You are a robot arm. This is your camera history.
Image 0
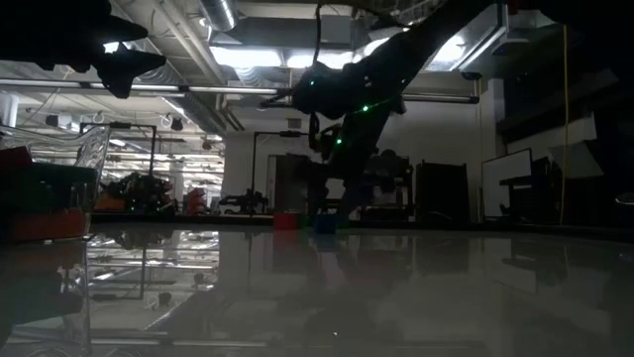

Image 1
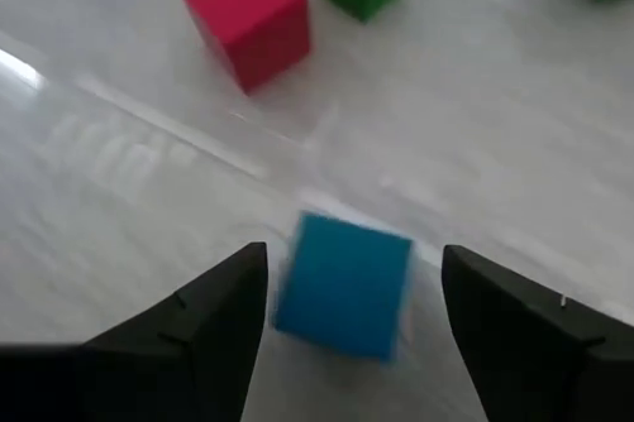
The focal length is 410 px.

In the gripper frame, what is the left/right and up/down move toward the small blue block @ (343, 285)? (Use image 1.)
4 millimeters to the left, then 1 millimeter down.
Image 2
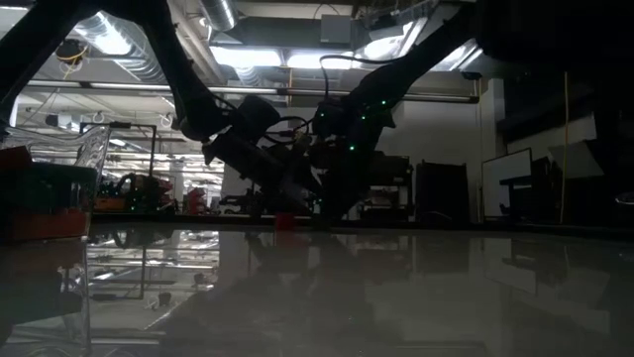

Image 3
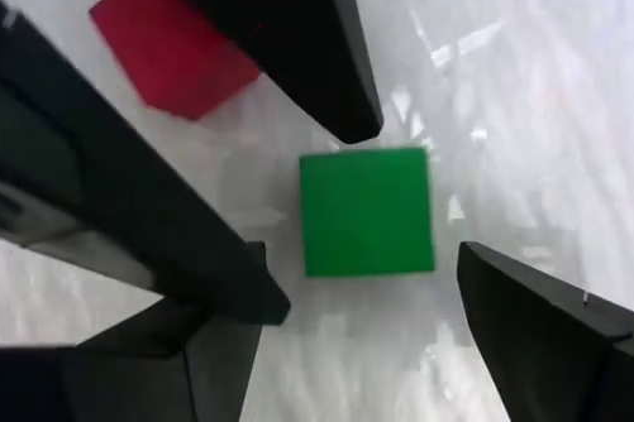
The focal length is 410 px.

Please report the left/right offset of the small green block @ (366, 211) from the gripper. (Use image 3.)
2 millimeters to the right.
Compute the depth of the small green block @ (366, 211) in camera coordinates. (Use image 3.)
110 millimeters.
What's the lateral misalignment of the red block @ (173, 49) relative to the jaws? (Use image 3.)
49 millimeters to the left.
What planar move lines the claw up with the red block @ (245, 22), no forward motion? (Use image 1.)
33 millimeters to the left, then 62 millimeters up.
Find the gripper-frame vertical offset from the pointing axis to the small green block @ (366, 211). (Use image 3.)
13 millimeters up.
